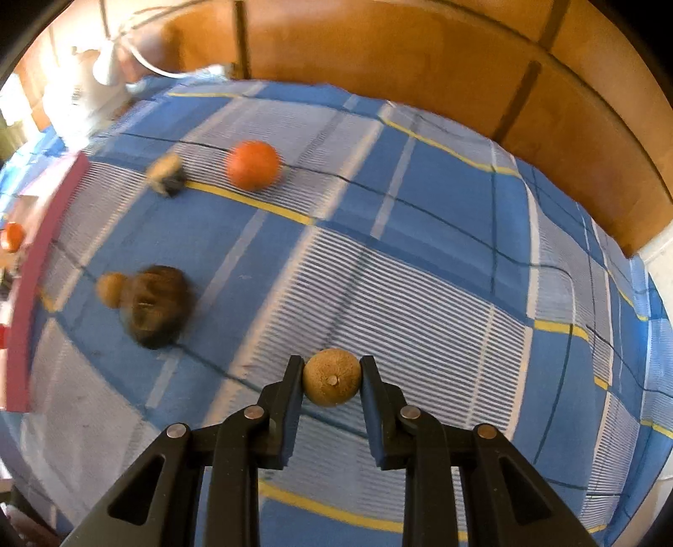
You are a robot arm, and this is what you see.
1. Depth of the spot at (x=200, y=102) from the viewer?
a: 0.231 m
b: 0.106 m
a
2. How far do you reckon the spot at (x=404, y=203) is from the spot at (x=120, y=341)?
a: 0.220 m
b: 0.103 m
a
3. Tell me the distance from the camera to the spot at (x=404, y=203).
a: 0.296 m
b: 0.179 m
b
4. The spot at (x=295, y=165) and the spot at (x=175, y=221): which one is nearer to the camera?
a: the spot at (x=295, y=165)
b: the spot at (x=175, y=221)
b
5. From the camera, how far is the spot at (x=404, y=182)?
a: 0.188 m
b: 0.113 m
a
6. What's the depth to the spot at (x=120, y=341)?
a: 0.041 m
b: 0.085 m
c: 0.123 m
d: 0.059 m
c
7. Find the distance between the spot at (x=462, y=387) and the camera.
a: 0.247 m
b: 0.037 m
c: 0.131 m
d: 0.069 m
c
8. how far the spot at (x=404, y=182) from the spot at (x=462, y=387)
a: 0.156 m
b: 0.035 m
c: 0.017 m
d: 0.074 m
a
